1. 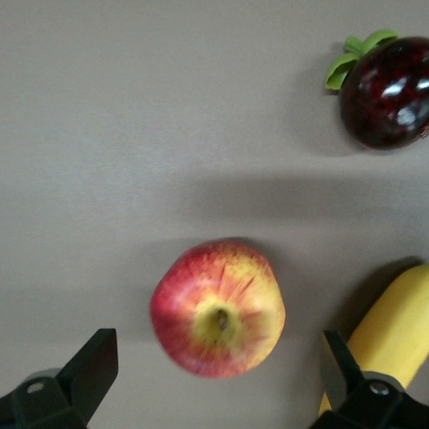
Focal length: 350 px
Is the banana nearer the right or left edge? Right.
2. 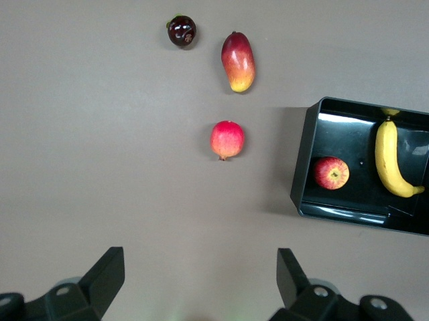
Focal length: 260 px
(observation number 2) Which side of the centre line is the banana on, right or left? Right.
